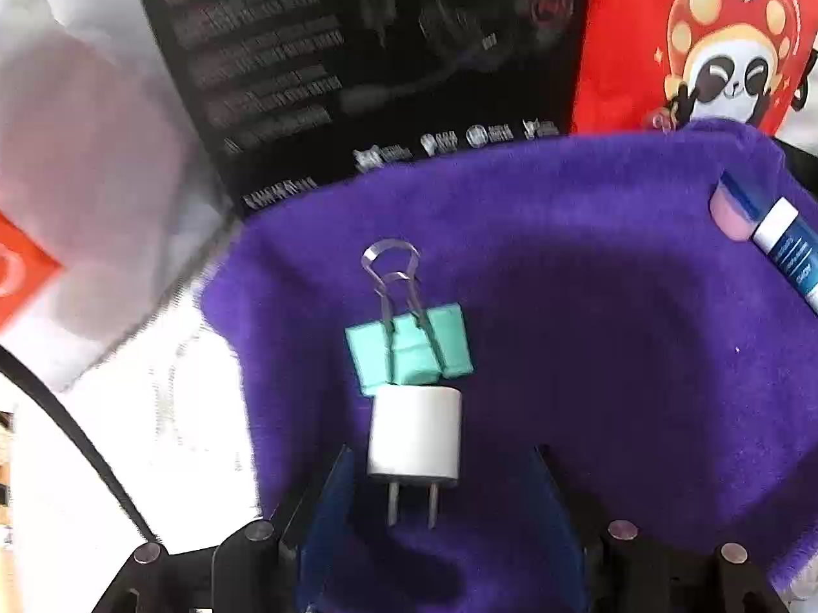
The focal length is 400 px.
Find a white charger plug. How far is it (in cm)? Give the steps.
Location: (416, 441)
Opposite edges: (367, 453), (460, 456)
Span in pixels = sqrt((460 - 367)**2 + (456 - 453)**2) = 93 px
Real span ~ 2.7 cm
Distance from the camera = focal length * real span / span in pixels = 400 * 2.7 / 93 = 11.6 cm
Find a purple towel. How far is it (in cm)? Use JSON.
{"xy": [576, 325], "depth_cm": 15.7}
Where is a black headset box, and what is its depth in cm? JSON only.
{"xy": [350, 35], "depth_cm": 13.0}
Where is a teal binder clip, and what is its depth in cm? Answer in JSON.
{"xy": [411, 350], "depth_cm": 14.0}
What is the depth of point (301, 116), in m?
0.158
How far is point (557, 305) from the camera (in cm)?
16.2
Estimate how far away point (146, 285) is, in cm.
16.2
